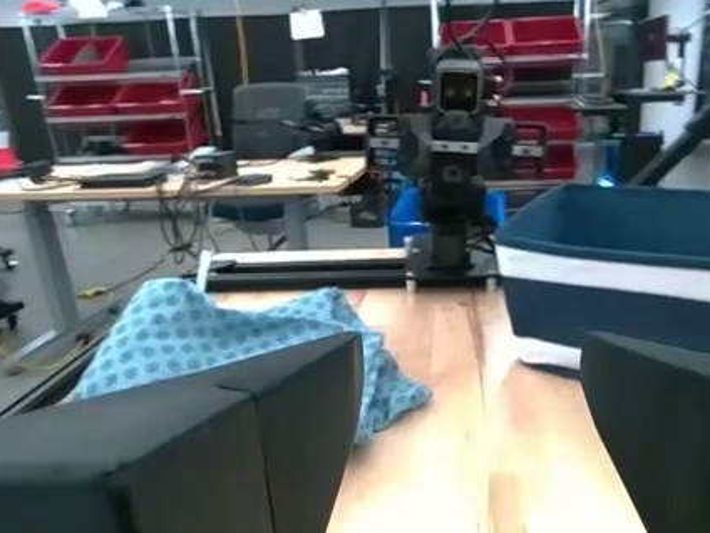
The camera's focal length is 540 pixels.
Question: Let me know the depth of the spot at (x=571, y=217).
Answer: Approximately 64.7 centimeters.

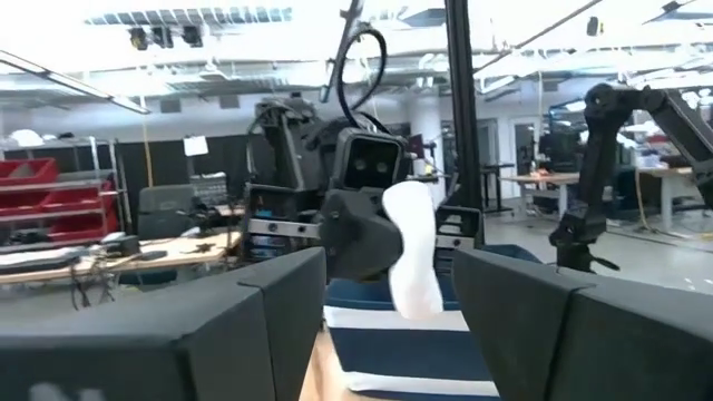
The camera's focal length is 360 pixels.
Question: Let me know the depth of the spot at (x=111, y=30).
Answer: Approximately 400.6 centimeters.

